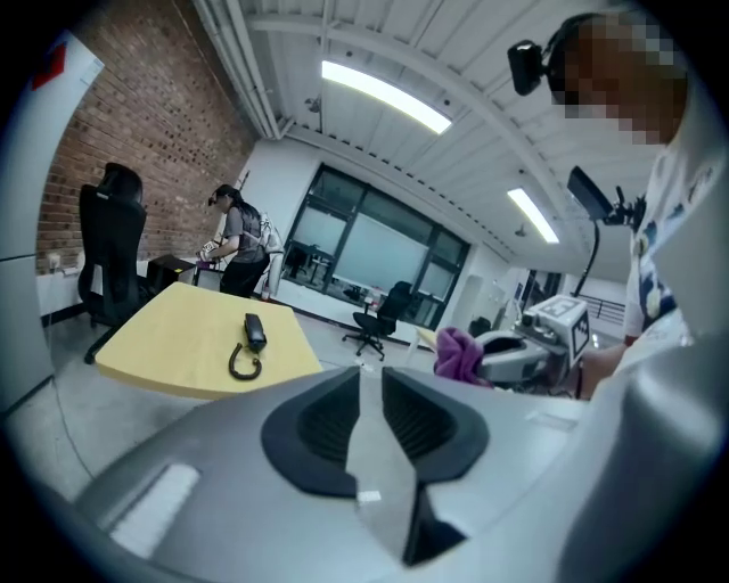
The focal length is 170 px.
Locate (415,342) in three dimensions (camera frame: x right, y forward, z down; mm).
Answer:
(457, 1573, 537)

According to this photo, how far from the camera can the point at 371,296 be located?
3084 millimetres

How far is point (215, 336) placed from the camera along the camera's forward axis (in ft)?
1.326

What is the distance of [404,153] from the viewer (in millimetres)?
2046

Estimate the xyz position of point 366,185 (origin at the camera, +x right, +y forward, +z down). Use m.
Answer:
(-0.021, 2.836, -1.822)

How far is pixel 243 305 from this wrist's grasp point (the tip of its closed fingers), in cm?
80.1

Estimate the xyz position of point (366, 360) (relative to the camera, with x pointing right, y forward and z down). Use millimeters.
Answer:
(-15, 2070, 938)

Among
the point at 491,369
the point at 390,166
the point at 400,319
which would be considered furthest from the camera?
the point at 400,319

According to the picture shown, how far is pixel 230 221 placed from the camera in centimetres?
108.6

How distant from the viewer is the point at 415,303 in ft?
11.339

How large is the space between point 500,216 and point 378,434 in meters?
3.414

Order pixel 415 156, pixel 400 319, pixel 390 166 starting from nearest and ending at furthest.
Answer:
pixel 415 156 → pixel 390 166 → pixel 400 319

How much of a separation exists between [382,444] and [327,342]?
1443 millimetres

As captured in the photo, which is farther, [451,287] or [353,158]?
[451,287]

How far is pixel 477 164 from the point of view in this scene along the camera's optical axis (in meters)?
1.635

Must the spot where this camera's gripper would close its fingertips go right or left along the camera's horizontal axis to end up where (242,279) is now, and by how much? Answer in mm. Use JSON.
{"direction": "left", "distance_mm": 1088}

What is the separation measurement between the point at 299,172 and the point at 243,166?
2.984ft

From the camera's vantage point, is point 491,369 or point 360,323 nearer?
point 491,369

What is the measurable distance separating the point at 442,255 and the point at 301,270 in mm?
2771

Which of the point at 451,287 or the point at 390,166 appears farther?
the point at 451,287

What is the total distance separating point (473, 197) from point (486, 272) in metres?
1.744

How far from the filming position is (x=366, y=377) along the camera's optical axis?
1713mm

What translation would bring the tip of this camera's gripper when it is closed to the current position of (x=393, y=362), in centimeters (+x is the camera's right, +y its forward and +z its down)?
(35.4, 214.5, 100.8)

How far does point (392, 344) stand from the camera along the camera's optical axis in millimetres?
2932

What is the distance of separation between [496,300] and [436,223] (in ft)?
6.349

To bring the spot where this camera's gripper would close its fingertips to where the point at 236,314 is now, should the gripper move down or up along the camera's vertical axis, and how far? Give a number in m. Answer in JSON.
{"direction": "down", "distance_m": 0.059}

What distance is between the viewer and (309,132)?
2104mm
